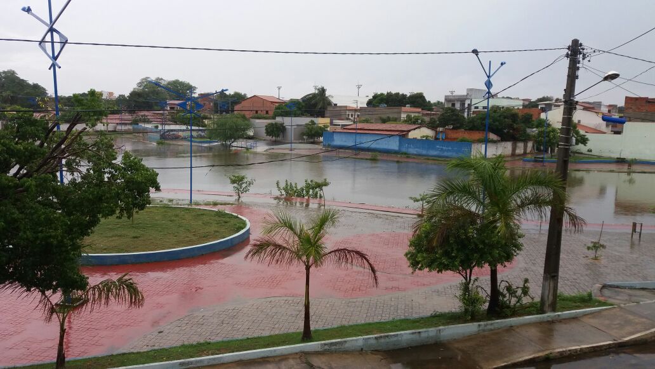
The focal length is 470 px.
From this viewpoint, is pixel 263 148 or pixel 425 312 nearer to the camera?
pixel 425 312

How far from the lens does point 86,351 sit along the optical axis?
8609 millimetres

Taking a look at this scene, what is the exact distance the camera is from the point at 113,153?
8.40m

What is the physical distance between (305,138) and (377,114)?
12618mm

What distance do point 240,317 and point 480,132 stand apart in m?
42.5

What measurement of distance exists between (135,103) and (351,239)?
6933 cm

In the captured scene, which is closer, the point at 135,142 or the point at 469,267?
the point at 469,267

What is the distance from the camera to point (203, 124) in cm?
7012

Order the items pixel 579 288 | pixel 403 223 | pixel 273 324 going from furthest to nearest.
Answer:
1. pixel 403 223
2. pixel 579 288
3. pixel 273 324

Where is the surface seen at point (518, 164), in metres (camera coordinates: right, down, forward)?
(17.20, -1.83, 42.53)

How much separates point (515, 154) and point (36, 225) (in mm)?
47991

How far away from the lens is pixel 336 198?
2500 centimetres

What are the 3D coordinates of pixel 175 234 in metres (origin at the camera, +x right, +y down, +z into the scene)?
(-5.06, 1.65, 15.69)

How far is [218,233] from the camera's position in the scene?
16.1m

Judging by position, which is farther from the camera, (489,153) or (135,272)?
(489,153)

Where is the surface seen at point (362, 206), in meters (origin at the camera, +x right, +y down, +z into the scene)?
(1.69, 1.06, 22.58)

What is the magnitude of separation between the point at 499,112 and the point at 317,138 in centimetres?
2399

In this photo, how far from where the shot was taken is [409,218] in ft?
66.9

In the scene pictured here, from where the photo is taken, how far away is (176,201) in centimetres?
2291

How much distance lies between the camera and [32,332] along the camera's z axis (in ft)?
30.9

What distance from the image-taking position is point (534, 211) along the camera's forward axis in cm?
841

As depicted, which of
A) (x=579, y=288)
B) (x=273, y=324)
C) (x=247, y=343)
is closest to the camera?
(x=247, y=343)

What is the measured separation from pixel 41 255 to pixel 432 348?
5997mm
